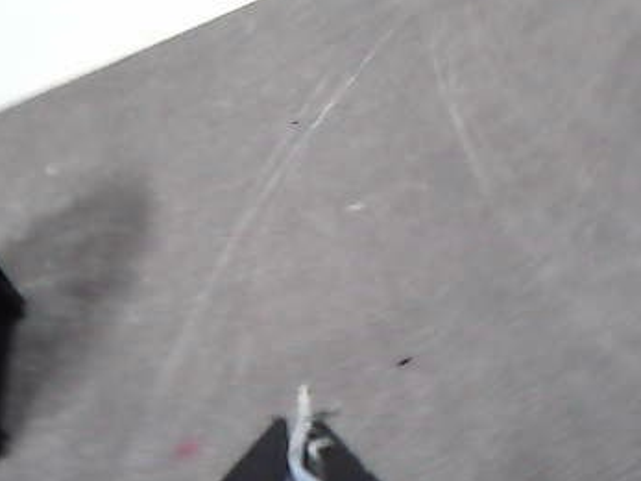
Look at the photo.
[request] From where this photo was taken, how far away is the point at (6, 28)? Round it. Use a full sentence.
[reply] The camera is separated from the point at (6, 28) by 73 cm.
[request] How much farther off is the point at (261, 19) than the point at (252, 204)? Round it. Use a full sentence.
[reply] Relative to the point at (252, 204), the point at (261, 19) is further back by 26 cm.
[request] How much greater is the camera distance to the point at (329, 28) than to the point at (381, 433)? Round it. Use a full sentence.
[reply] The camera's distance to the point at (329, 28) is greater than its distance to the point at (381, 433) by 35 cm.
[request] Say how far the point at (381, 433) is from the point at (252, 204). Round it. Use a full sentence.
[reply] A straight line from the point at (381, 433) to the point at (252, 204) would be 20 cm long.
